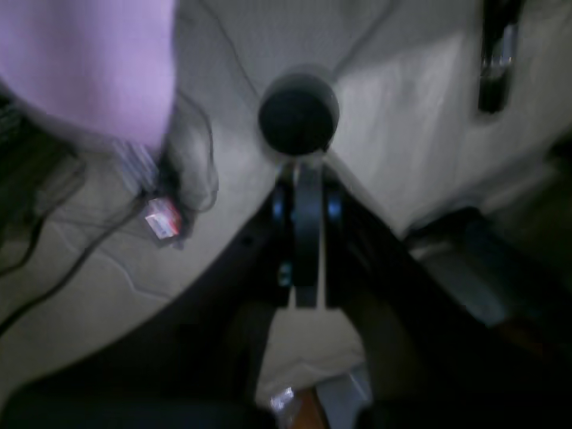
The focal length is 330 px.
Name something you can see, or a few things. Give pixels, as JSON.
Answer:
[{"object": "shirt", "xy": [56, 60]}]

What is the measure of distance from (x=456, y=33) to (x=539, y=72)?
0.548 ft

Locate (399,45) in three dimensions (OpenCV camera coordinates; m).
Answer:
(0.168, -0.249, 0.467)

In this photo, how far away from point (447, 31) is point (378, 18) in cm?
10.8

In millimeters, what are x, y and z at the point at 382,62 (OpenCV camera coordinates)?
(145, -229, 480)

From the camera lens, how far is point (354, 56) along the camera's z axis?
0.47 meters

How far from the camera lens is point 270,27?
0.46 m

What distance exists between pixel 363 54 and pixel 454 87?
6.61 inches

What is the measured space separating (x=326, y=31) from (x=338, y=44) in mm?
25

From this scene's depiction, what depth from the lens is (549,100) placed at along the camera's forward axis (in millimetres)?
520

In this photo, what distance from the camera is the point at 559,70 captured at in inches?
19.28

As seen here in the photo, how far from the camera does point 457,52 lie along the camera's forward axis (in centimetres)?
48.2

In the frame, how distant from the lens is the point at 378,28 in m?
0.45

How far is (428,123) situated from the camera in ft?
1.77

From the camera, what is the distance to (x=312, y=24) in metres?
0.46
